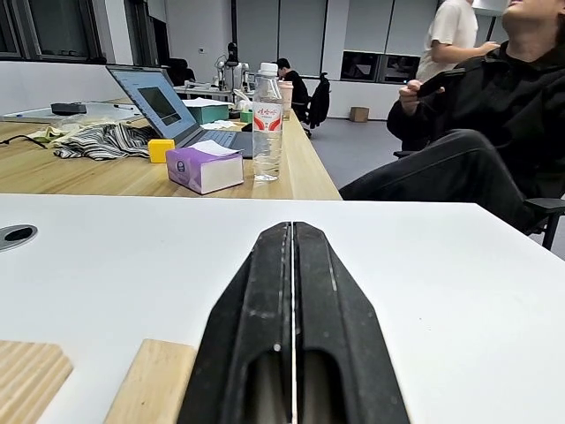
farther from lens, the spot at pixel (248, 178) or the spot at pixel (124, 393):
spot at pixel (248, 178)
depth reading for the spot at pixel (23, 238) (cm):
31.7
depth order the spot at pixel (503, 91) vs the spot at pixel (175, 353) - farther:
spot at pixel (503, 91)
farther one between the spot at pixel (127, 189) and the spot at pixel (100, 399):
spot at pixel (127, 189)
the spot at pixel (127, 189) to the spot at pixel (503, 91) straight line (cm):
107.5
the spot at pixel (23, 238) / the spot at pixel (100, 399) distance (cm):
26.1
